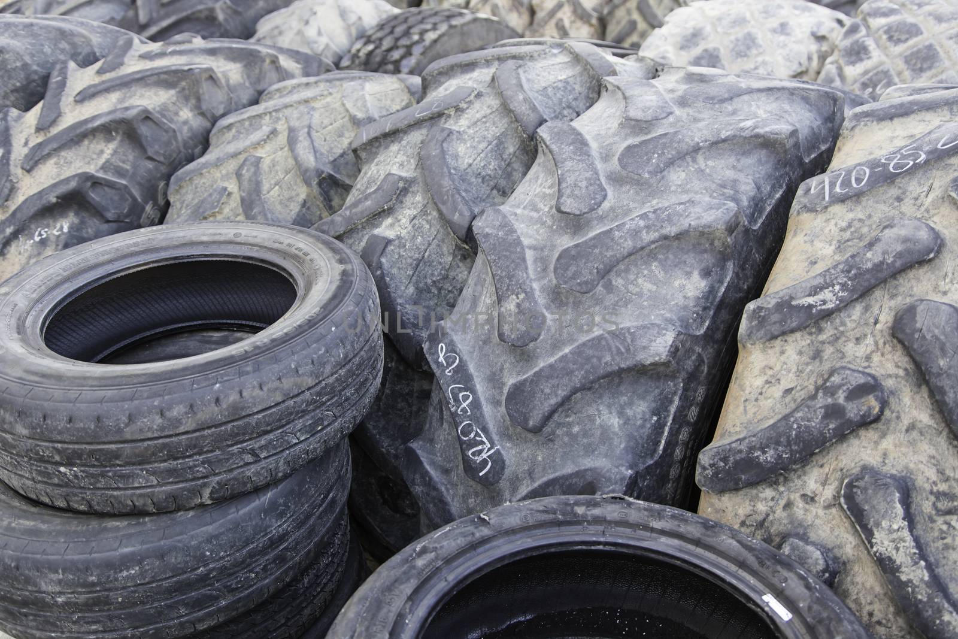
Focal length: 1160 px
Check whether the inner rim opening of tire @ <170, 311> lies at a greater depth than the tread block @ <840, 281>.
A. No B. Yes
B
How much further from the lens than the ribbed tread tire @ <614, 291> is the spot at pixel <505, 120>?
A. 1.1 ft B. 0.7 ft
A
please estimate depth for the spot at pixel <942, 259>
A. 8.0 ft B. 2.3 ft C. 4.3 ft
C
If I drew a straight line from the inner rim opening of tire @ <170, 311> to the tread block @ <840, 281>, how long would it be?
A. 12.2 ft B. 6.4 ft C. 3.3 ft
C
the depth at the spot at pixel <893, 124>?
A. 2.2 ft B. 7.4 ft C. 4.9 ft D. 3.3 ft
C
